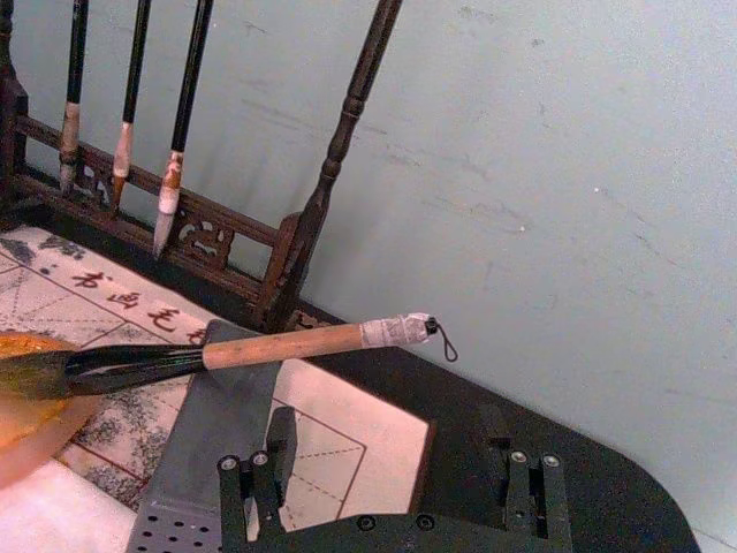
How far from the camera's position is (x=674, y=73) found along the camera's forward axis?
1.036 feet

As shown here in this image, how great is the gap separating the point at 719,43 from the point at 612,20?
7.0 centimetres

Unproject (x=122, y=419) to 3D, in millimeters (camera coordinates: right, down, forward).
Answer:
(-145, 85, 268)

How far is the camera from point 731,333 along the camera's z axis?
0.37 metres

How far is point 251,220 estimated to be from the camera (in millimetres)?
319

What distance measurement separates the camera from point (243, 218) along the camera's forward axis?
0.32 meters

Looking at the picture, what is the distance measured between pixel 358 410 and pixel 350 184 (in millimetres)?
197

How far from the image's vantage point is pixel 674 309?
37.2 centimetres

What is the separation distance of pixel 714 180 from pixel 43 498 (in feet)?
1.52

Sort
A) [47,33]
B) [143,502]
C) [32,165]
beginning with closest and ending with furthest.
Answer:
[143,502] < [47,33] < [32,165]

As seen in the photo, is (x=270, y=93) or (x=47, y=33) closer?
(x=270, y=93)

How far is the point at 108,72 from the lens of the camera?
1.439ft

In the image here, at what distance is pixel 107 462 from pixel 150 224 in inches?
11.76

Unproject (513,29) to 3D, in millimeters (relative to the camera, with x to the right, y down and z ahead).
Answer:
(109, -183, 333)

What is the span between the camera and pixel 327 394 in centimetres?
34.7

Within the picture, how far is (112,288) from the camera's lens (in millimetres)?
366

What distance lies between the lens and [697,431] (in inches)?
15.89

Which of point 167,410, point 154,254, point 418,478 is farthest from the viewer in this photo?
point 154,254

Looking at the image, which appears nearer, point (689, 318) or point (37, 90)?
point (689, 318)

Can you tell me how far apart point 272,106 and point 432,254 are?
0.642ft

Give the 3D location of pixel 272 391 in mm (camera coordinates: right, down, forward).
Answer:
(-51, 62, 246)

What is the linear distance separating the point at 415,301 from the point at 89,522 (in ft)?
0.98
